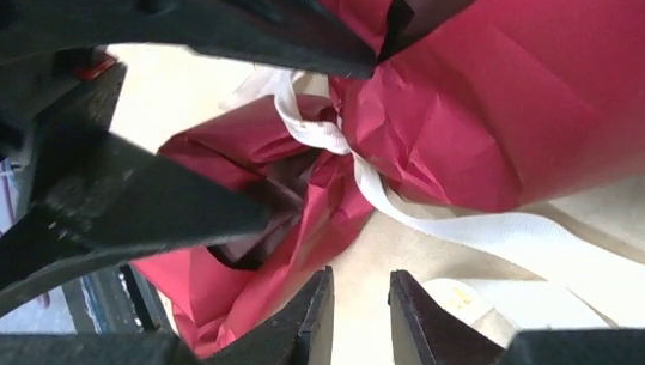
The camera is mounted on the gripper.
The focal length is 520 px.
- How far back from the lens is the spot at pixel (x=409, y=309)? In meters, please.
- About 0.104 m from the camera.
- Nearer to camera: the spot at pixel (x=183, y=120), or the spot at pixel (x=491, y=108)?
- The spot at pixel (x=491, y=108), I think.
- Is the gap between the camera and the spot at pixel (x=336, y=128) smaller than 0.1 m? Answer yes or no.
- no
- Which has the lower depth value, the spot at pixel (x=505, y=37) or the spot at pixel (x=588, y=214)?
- I'd say the spot at pixel (x=505, y=37).
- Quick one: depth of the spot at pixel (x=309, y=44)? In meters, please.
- Roughly 0.153 m from the viewpoint.
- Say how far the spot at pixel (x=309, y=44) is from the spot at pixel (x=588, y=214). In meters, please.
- It's about 0.118 m.
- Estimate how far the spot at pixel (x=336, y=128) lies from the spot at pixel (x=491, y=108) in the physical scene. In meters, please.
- They're about 0.079 m apart.
